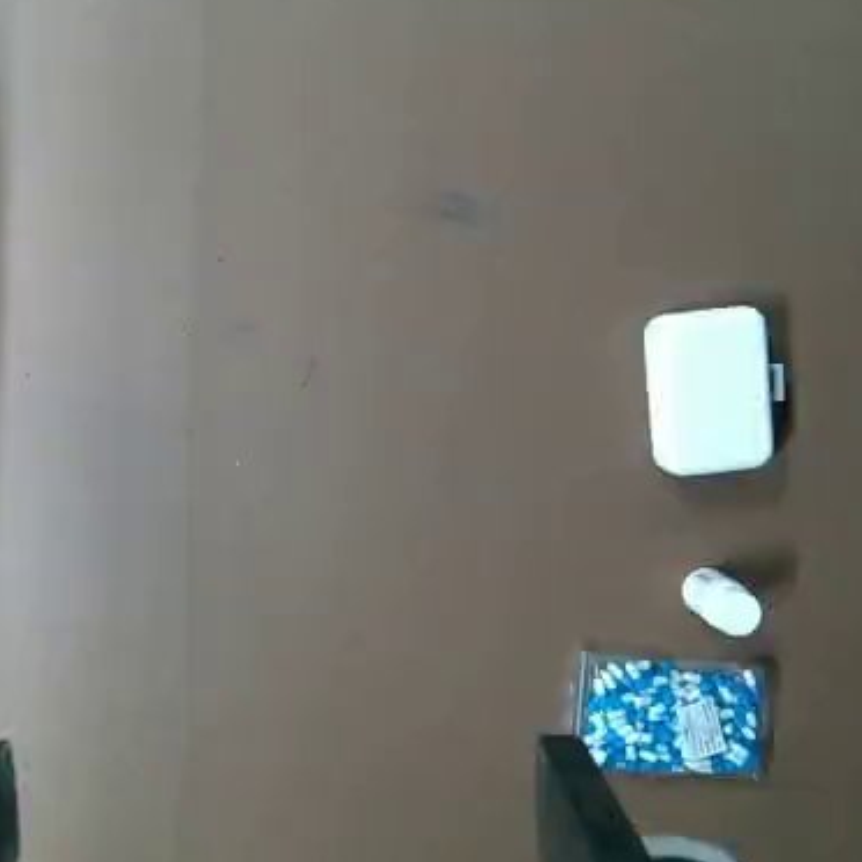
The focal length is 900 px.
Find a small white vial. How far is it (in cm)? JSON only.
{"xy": [724, 603], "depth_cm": 58.8}
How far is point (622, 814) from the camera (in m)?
0.115
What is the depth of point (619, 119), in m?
0.600
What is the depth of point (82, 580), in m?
0.633
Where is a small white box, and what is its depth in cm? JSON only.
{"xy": [707, 360], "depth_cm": 58.1}
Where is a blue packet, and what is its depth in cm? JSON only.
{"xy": [649, 717], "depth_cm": 63.5}
